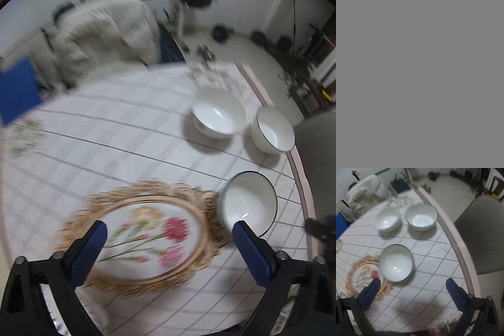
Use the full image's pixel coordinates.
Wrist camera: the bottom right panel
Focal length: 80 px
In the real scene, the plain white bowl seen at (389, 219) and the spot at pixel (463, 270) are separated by 0.36 metres, point to point.
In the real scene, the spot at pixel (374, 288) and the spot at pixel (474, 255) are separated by 0.53 metres, point to point.
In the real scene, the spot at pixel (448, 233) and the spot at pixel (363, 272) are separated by 0.39 metres, point to point.
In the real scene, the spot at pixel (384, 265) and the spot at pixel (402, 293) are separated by 0.12 metres, point to point.
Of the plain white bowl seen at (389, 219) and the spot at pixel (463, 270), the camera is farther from the plain white bowl seen at (389, 219).
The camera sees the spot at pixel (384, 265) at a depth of 0.24 metres.
